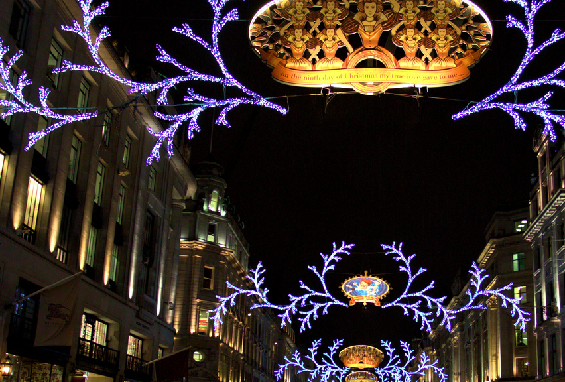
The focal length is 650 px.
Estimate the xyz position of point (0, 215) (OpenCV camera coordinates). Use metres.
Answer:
(-10.61, 1.12, 26.47)

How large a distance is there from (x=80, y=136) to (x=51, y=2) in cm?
616

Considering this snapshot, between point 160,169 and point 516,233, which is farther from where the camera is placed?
point 516,233

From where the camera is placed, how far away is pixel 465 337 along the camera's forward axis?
247 ft

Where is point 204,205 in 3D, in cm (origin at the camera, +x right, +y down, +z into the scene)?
(-698, 165, 6203)

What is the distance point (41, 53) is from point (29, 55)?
0.89 metres

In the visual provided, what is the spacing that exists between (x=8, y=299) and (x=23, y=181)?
4.81 m

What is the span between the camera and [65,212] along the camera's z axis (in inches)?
1257

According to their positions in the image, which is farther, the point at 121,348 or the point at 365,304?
the point at 121,348

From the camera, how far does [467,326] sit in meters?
74.2

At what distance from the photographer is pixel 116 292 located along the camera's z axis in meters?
36.4

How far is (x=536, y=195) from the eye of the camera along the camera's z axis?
50640 millimetres

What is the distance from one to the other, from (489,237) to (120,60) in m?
38.8

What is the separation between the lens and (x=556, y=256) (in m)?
43.7

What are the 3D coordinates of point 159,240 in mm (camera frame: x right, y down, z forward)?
(-7971, 3473, 44380)

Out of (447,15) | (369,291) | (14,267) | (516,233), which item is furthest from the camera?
(516,233)

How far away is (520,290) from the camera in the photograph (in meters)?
53.6

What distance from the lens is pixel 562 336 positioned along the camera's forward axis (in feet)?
136

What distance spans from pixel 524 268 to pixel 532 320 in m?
10.2

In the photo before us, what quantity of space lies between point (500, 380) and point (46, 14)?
42.8m

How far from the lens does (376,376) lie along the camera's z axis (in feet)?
163

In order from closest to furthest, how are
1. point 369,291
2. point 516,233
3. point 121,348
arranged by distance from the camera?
point 369,291 → point 121,348 → point 516,233

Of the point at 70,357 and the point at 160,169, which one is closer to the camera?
the point at 70,357
